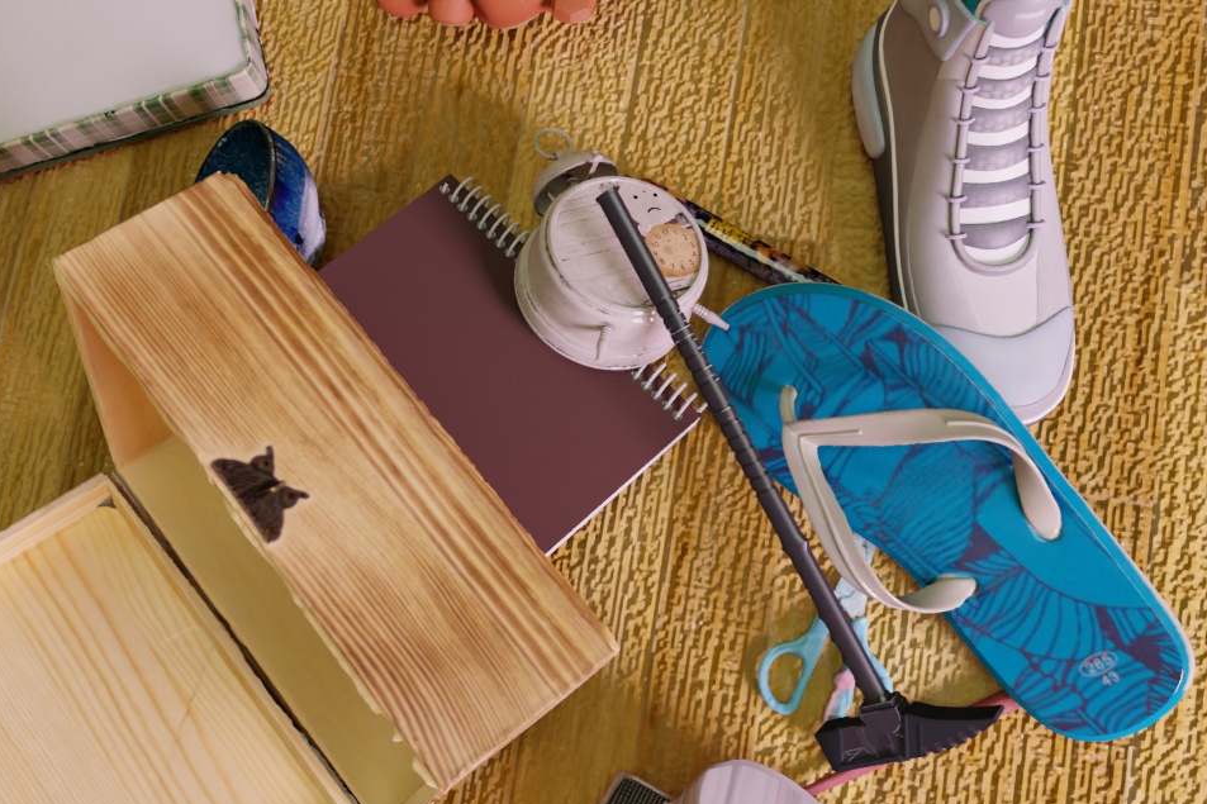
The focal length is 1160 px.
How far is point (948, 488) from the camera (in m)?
0.56
